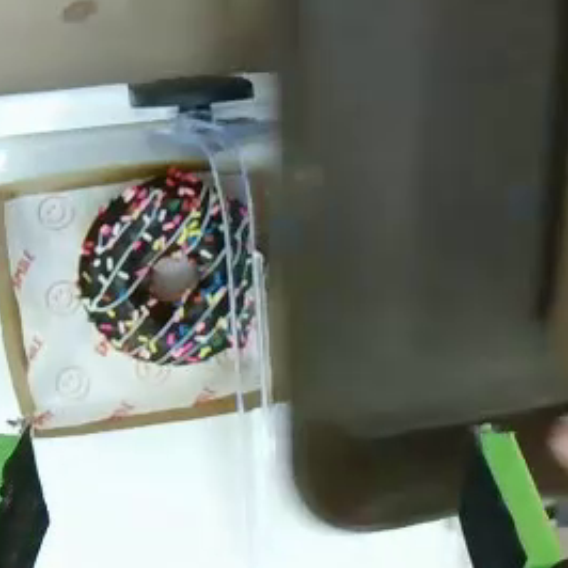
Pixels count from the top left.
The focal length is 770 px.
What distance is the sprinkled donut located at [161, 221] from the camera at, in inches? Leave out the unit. 14
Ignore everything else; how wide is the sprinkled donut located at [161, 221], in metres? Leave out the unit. 0.08
